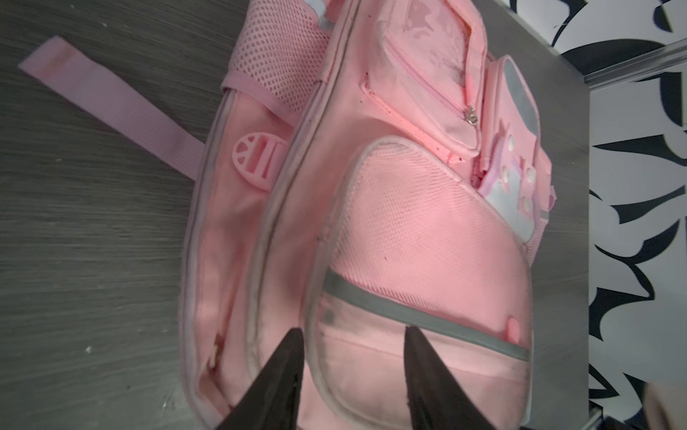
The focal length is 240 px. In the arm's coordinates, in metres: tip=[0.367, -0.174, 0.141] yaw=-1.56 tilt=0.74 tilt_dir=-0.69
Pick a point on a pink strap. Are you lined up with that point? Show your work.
Pink strap: pixel (77, 78)
Where the gripper would land if lowered straight down: (272, 284)
Offset right in the picture ≈ -0.119 m
Offset up in the picture ≈ 0.129 m
Picture right, in the arm's axes = (cos(yaw), sin(yaw)) = (cos(-1.56), sin(-1.56)) = (0.011, -1.000)
Picture up, in the arm's axes = (-sin(yaw), cos(yaw)) = (1.000, 0.011)
Move = offset right * picture right + offset up * picture up = -0.119 * (0.011, -1.000) + 0.129 * (1.000, 0.011) = (0.128, 0.120) m
Target = tip + move = (0.367, -0.174) + (0.128, 0.120) = (0.495, -0.054) m
Length of the move = sqrt(0.128^2 + 0.120^2) = 0.175 m
Lined up (within 0.02 m)? 0.175 >= 0.02, so no
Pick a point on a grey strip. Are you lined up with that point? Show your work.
Grey strip: pixel (340, 288)
Where the gripper would land if lowered straight down: (272, 284)
Offset right in the picture ≈ 0.006 m
Offset up in the picture ≈ 0.017 m
Picture right, in the arm's axes = (cos(yaw), sin(yaw)) = (cos(-1.56), sin(-1.56)) = (0.011, -1.000)
Picture up, in the arm's axes = (-sin(yaw), cos(yaw)) = (1.000, 0.011)
Move = offset right * picture right + offset up * picture up = 0.006 * (0.011, -1.000) + 0.017 * (1.000, 0.011) = (0.017, -0.006) m
Target = tip + move = (0.367, -0.174) + (0.017, -0.006) = (0.384, -0.180) m
Length of the move = sqrt(0.017^2 + (-0.006)^2) = 0.018 m
Lined up (within 0.02 m)? 0.018 < 0.02, so yes
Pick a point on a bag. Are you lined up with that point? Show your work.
Bag: pixel (370, 167)
Where the gripper would land if lowered straight down: (272, 284)
Offset right in the picture ≈ 0.027 m
Offset up in the picture ≈ 0.074 m
Picture right, in the arm's axes = (cos(yaw), sin(yaw)) = (cos(-1.56), sin(-1.56)) = (0.011, -1.000)
Picture up, in the arm's axes = (-sin(yaw), cos(yaw)) = (1.000, 0.011)
Move = offset right * picture right + offset up * picture up = 0.027 * (0.011, -1.000) + 0.074 * (1.000, 0.011) = (0.074, -0.026) m
Target = tip + move = (0.367, -0.174) + (0.074, -0.026) = (0.441, -0.200) m
Length of the move = sqrt(0.074^2 + (-0.026)^2) = 0.078 m
Lined up (within 0.02 m)? 0.078 >= 0.02, so no
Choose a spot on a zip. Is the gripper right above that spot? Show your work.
Zip: pixel (468, 114)
Where the gripper would land if lowered straight down: (272, 284)
Offset right in the picture ≈ 0.126 m
Offset up in the picture ≈ 0.127 m
Picture right, in the arm's axes = (cos(yaw), sin(yaw)) = (cos(-1.56), sin(-1.56)) = (0.011, -1.000)
Picture up, in the arm's axes = (-sin(yaw), cos(yaw)) = (1.000, 0.011)
Move = offset right * picture right + offset up * picture up = 0.126 * (0.011, -1.000) + 0.127 * (1.000, 0.011) = (0.128, -0.125) m
Target = tip + move = (0.367, -0.174) + (0.128, -0.125) = (0.495, -0.299) m
Length of the move = sqrt(0.128^2 + (-0.125)^2) = 0.179 m
Lined up (within 0.02 m)? 0.179 >= 0.02, so no
